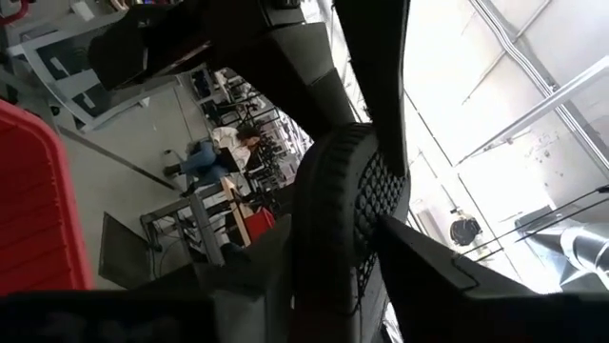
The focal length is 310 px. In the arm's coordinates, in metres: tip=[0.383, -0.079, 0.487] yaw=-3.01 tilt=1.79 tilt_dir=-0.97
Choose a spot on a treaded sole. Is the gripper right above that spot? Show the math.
Treaded sole: pixel (366, 186)
Spot straight below the gripper: (335, 225)
Gap right in the image: about -0.007 m (measured in the arm's xy plane; from this camera angle, the point appears right of the landing spot)
Gap up in the image: about -0.011 m (measured in the arm's xy plane; from this camera angle, the point appears above the landing spot)
Image right, in the arm's axes = (cos(yaw), sin(yaw)) = (cos(-3.01), sin(-3.01)) = (-0.991, -0.131)
Image up, in the arm's axes = (-sin(yaw), cos(yaw)) = (0.131, -0.991)
Move = gap right * image right + gap up * image up = -0.007 * (-0.991, -0.131) + (-0.011) * (0.131, -0.991) = (0.005, 0.012) m
New position = tip + move = (0.383, -0.079) + (0.005, 0.012) = (0.388, -0.067) m
Distance to move = sqrt(0.005^2 + 0.012^2) = 0.013 m
Lined up (within 0.02 m)? 0.013 < 0.02, so yes
